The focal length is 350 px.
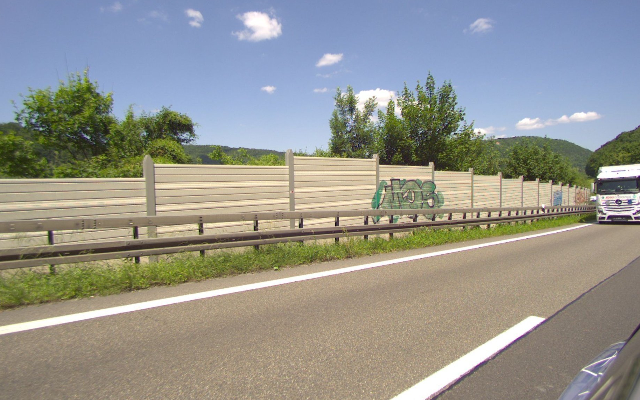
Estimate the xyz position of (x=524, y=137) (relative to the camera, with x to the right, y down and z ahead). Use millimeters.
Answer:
(21441, -6345, 36794)

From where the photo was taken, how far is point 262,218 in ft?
27.1

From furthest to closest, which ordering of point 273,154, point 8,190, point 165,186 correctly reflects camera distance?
point 273,154 → point 165,186 → point 8,190

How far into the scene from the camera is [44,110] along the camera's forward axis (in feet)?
40.4

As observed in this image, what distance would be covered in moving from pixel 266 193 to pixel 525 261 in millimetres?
6851

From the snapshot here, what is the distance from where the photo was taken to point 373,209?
10823mm

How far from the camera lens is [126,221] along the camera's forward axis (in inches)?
251

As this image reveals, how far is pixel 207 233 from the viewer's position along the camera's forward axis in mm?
7153

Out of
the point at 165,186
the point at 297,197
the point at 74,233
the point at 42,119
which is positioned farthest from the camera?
the point at 42,119

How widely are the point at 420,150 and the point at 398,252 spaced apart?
10.4m

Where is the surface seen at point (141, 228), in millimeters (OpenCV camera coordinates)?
(-4081, 621, 7847)

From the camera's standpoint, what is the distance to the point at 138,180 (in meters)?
7.76

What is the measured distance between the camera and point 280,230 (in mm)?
8319

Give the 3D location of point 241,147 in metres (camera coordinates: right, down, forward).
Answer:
(-3.13, -2.01, 13.80)

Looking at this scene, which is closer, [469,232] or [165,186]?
[165,186]

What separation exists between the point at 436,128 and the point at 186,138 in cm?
1378

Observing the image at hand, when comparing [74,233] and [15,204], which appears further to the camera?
[74,233]

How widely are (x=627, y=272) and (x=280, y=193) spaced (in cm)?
817

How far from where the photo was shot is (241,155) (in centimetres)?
1403

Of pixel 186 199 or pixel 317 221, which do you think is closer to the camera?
pixel 186 199

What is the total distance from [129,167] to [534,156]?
1514 inches

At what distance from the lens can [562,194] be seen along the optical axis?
32127mm

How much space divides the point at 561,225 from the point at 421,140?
10.4 meters
